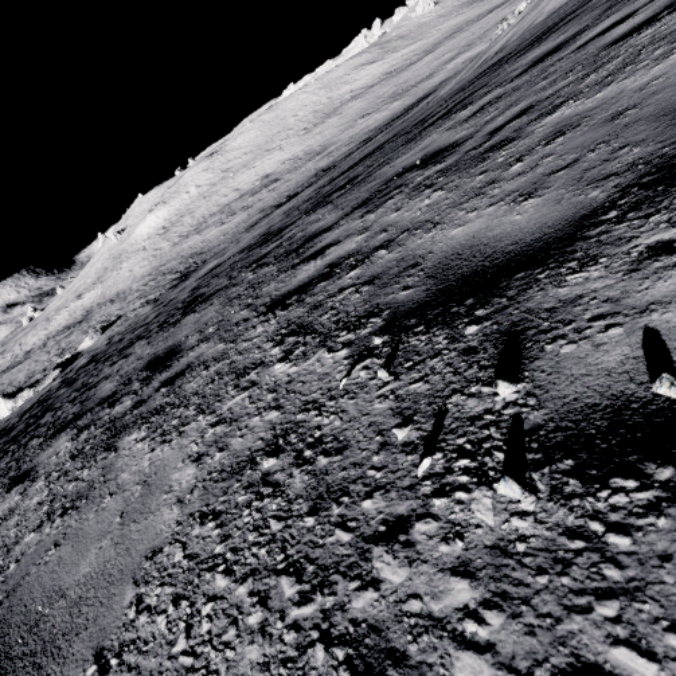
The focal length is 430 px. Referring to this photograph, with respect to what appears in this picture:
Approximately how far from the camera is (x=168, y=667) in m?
1.23

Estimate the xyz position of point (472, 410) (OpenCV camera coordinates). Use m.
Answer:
(0.39, 0.21, 1.33)

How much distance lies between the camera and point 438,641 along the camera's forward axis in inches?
35.0

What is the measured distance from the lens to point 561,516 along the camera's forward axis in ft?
3.08

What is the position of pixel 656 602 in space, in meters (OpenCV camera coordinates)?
(0.50, 0.41, 0.75)

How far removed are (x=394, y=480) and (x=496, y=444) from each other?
12.0 inches

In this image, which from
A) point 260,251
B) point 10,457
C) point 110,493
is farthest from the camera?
point 260,251

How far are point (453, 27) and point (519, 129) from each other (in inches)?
2760

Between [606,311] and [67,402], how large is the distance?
8922 millimetres

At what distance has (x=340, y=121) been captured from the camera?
49.5 m

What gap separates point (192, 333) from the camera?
5.44 meters

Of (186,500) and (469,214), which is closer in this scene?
(186,500)

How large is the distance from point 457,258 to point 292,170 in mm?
46215

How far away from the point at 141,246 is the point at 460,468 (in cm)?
7392

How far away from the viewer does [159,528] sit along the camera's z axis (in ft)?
6.18

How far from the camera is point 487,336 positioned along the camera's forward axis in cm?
158

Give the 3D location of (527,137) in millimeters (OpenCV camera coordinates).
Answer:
(1456, -1561, 3342)

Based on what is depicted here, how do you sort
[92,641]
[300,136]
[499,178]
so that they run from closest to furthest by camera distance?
1. [92,641]
2. [499,178]
3. [300,136]

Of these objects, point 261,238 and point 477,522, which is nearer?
point 477,522

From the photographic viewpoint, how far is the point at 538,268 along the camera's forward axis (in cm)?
174

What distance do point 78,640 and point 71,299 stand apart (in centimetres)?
8416

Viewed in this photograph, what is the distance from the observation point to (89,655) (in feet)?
4.85

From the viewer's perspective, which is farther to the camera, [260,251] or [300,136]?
[300,136]
